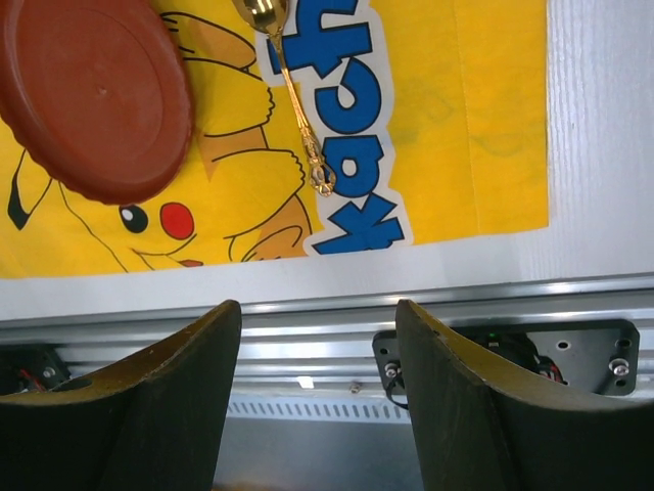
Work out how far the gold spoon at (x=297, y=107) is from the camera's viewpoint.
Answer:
27.0 centimetres
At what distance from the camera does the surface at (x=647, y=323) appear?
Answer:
29.1 centimetres
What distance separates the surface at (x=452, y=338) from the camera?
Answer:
10.5 centimetres
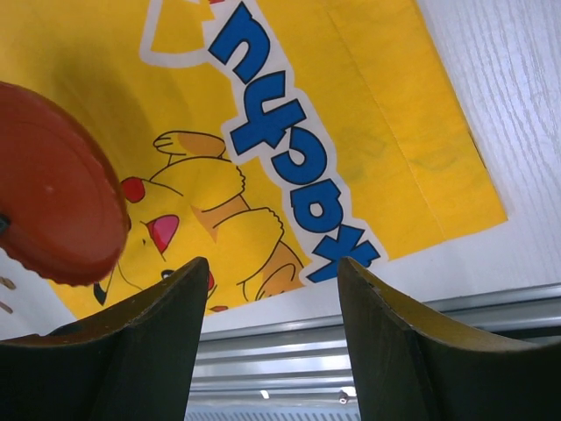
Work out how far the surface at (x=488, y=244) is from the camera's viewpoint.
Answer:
25.7 centimetres
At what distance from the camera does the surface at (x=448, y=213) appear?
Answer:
25.8 centimetres
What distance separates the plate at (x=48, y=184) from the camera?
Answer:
27.5 centimetres
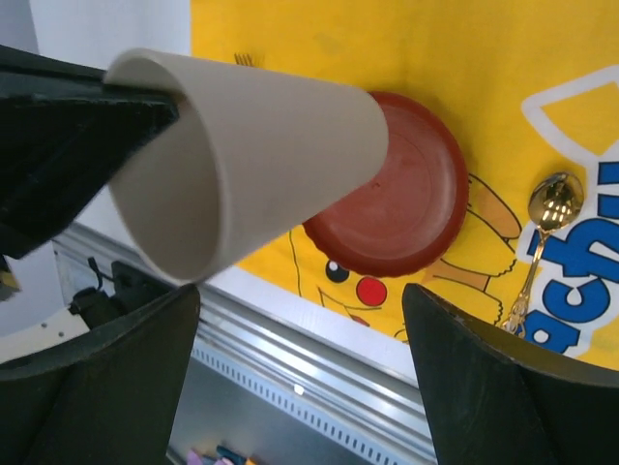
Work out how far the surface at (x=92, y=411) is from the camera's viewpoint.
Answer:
7.4 centimetres
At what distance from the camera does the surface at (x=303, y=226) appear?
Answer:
40.6 centimetres
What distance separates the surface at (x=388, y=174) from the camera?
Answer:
35.4 centimetres
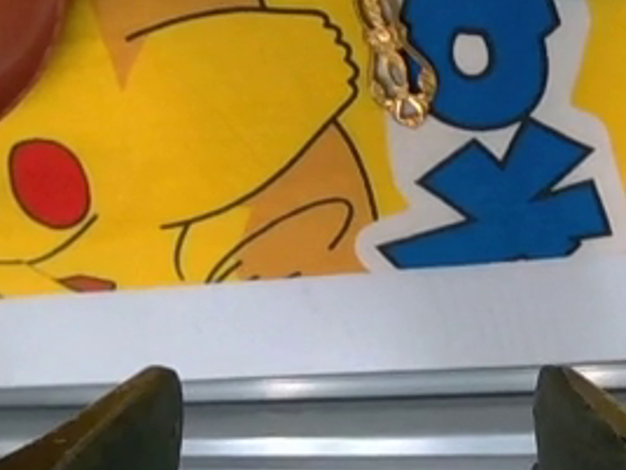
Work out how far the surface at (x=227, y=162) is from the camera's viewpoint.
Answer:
29.8 centimetres
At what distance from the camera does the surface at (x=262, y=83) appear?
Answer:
27.8 centimetres
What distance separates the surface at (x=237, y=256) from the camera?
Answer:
32.0 centimetres
